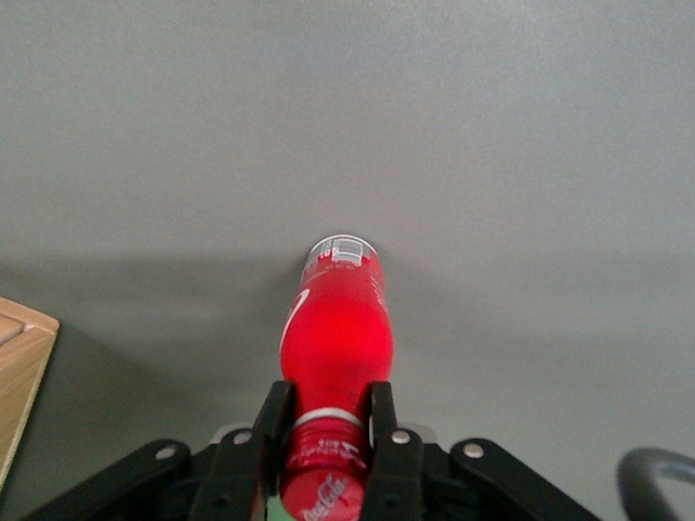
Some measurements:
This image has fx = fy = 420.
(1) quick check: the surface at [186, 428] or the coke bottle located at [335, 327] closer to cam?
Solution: coke bottle located at [335, 327]
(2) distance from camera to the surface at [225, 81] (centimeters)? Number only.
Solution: 25.0
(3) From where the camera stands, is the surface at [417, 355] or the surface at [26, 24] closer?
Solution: surface at [26, 24]
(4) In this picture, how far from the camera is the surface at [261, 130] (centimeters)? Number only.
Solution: 26.1
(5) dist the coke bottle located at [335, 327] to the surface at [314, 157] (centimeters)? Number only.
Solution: 13.9
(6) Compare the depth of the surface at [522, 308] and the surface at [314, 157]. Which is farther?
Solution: surface at [522, 308]
